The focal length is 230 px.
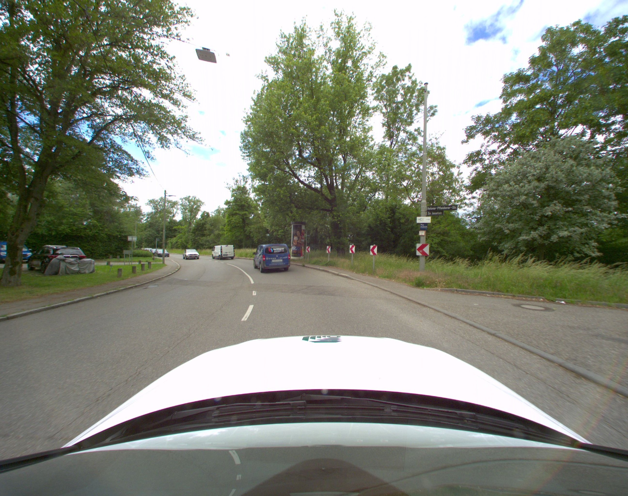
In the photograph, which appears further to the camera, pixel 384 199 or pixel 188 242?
pixel 188 242

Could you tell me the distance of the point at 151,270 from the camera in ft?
57.3

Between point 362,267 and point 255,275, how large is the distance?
21.0 ft

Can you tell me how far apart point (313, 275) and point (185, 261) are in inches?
992

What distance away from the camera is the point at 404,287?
8.40 meters

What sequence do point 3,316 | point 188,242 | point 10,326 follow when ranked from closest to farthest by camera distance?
1. point 10,326
2. point 3,316
3. point 188,242

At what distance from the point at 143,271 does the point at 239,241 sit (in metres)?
34.5

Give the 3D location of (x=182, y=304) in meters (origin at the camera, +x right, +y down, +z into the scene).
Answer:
(-4.14, 1.73, 7.13)

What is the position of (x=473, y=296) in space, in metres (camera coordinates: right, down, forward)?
(4.70, 1.49, 7.13)

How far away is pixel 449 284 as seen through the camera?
8236mm

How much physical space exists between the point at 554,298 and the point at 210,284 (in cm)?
1273

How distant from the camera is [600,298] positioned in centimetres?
661

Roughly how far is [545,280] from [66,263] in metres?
22.9

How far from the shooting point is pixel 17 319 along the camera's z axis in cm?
585

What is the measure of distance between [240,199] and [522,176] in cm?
4453

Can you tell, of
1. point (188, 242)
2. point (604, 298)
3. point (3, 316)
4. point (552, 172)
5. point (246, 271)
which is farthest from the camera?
point (188, 242)

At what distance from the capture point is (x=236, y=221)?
4525cm

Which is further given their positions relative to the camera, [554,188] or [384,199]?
[384,199]

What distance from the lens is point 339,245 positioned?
2251 cm

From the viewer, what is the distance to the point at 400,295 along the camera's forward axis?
722 cm

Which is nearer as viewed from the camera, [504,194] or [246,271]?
[504,194]

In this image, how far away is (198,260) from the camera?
101 feet

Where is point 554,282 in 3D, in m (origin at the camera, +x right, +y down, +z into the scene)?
(7.23, 1.10, 7.20)
